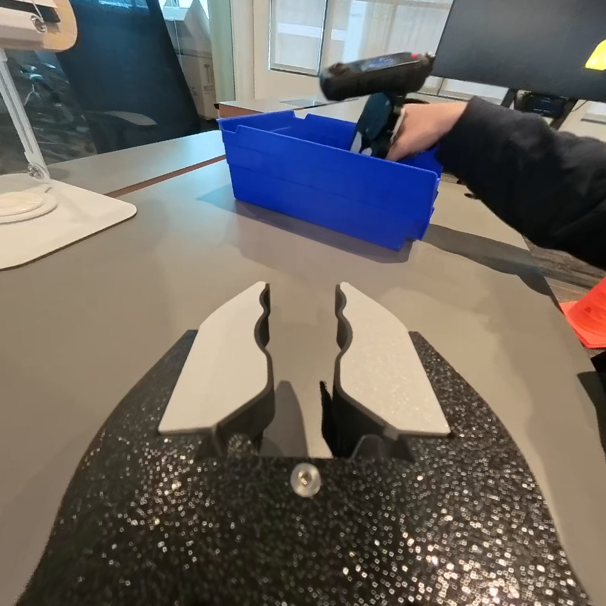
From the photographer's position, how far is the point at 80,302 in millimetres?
216

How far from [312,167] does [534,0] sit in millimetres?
2809

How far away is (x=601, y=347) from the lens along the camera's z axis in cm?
120.3

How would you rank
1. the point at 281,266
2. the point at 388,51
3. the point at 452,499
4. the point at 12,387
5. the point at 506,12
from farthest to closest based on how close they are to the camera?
the point at 388,51 → the point at 506,12 → the point at 281,266 → the point at 12,387 → the point at 452,499

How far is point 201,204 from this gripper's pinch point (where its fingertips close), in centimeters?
30.8

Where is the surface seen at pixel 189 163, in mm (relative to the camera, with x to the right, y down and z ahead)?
(-225, -277, 505)

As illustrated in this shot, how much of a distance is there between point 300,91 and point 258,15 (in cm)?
93.2

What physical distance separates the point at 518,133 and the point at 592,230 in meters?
0.13

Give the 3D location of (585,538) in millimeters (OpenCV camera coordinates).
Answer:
(153, 127, 137)

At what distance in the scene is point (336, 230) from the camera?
14.24 inches

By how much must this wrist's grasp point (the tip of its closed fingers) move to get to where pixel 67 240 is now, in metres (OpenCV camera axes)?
(-0.250, -0.057, 0.126)

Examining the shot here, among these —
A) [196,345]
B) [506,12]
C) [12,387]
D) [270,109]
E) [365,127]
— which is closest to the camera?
[196,345]

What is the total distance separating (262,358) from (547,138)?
0.39 meters

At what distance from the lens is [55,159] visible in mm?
2098

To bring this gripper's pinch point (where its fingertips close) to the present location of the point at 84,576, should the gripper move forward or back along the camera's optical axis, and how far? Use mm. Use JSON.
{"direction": "back", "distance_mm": 105}

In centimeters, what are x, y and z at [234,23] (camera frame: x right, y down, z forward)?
(-82.7, -340.3, 309.2)

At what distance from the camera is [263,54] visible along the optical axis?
331.0cm

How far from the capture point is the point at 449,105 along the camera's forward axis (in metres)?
0.31

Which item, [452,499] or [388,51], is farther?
[388,51]

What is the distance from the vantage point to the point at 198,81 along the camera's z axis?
3262 millimetres

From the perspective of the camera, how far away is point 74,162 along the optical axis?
43.7 centimetres

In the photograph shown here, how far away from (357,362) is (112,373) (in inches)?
6.97

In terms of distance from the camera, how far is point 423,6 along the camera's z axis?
2.70m

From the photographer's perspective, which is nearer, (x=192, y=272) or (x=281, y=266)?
(x=192, y=272)

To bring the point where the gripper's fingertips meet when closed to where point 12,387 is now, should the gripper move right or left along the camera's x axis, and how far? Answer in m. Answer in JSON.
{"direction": "left", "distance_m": 0.183}

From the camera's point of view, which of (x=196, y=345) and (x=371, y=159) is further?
(x=371, y=159)

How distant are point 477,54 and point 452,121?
2.60m
